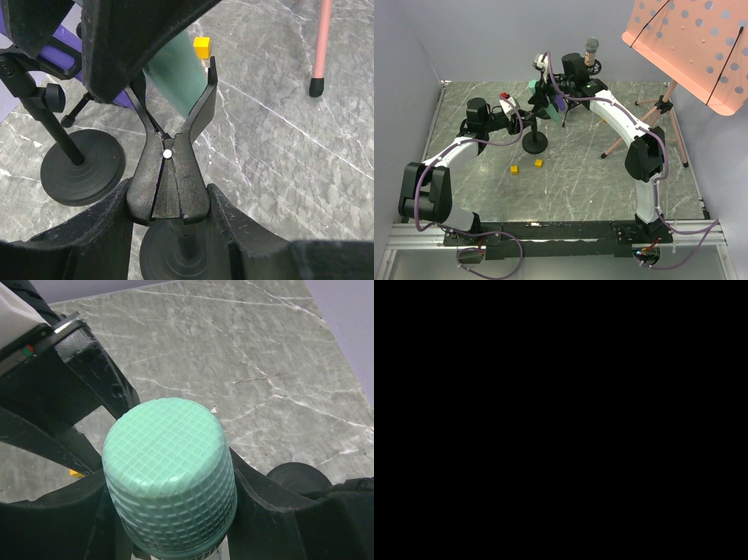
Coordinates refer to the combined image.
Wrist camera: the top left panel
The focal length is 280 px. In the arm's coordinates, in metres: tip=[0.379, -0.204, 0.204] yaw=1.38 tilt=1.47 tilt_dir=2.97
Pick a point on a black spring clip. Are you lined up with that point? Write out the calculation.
Black spring clip: at (169, 169)
Spot straight below the gripper: (172, 188)
Offset right in the picture ≈ 0.003 m
Offset up in the picture ≈ -0.006 m (measured parallel to the ground, though from here the point appears above the landing spot)
Picture right, in the arm's axes = (cos(yaw), sin(yaw)) = (cos(1.38), sin(1.38)) = (0.190, 0.982)
Picture up, in the arm's axes = (-sin(yaw), cos(yaw)) = (-0.982, 0.190)
Move = offset right × picture right + offset up × picture up = 0.003 × (0.190, 0.982) + (-0.006) × (-0.982, 0.190) = (0.006, 0.002) m
Goal = tip + move = (0.379, -0.204) + (0.006, 0.002) = (0.385, -0.202) m
Distance to move = √(0.006² + 0.002²) = 0.006 m
Lined up (within 0.02 m)? 0.006 < 0.02, so yes
